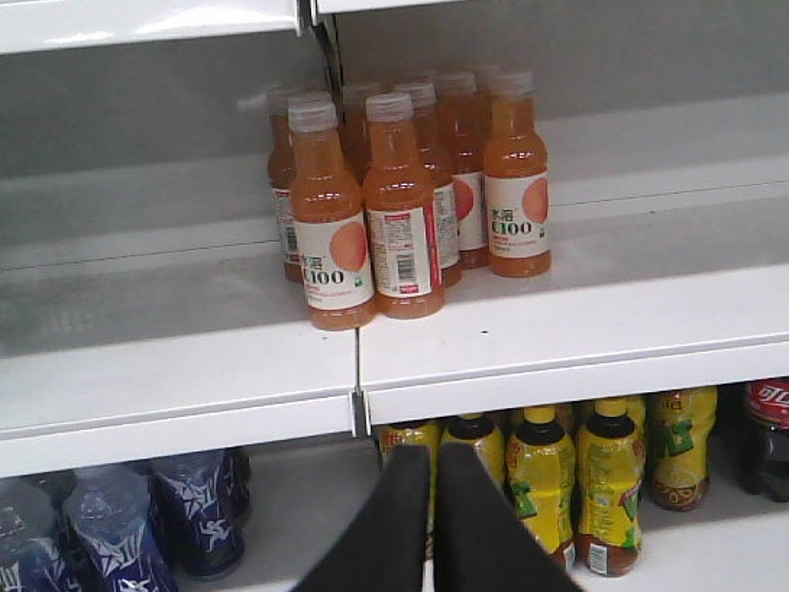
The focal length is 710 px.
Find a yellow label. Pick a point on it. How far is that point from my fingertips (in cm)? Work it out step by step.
Where the fingertips would meet: pixel (431, 497), depth: about 12.0 cm
Yellow label: pixel (542, 471), depth: about 69.0 cm
Forward = object depth - fingertip depth = 69.0 - 12.0 = 57.0 cm
Right of the fingertips: about 10.7 cm
Down from the fingertips: about 11.7 cm
Distance = sqrt(forward^2 + right^2 + down^2) = sqrt(57.0^2 + 10.7^2 + 11.7^2) = 59.2 cm
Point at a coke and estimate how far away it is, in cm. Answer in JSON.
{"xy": [783, 406], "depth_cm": 76.6}
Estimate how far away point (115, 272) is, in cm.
84.3
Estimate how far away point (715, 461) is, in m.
0.888
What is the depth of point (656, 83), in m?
0.821
